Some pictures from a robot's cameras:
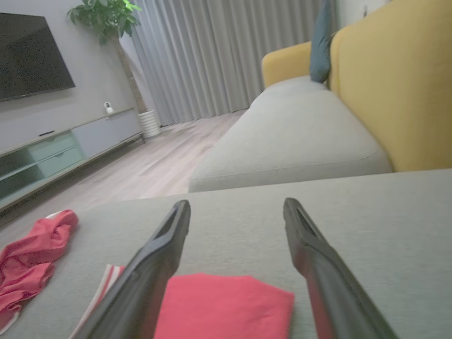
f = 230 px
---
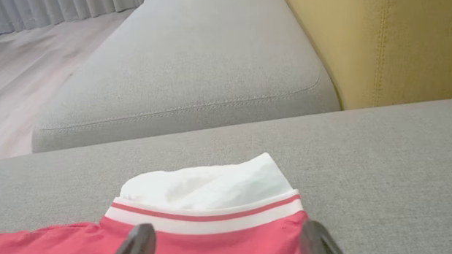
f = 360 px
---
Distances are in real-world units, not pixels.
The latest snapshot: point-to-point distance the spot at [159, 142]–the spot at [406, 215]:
0.9 feet
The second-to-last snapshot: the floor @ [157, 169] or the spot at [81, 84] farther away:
the spot at [81, 84]
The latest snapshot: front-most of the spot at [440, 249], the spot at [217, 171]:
the spot at [440, 249]
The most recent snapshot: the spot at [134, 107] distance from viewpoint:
2.1 feet
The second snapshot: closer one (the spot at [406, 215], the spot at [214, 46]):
the spot at [406, 215]
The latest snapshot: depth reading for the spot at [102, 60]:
2.8 feet
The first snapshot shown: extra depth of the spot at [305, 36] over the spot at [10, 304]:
9.8 feet
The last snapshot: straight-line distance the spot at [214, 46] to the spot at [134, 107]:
0.8 feet
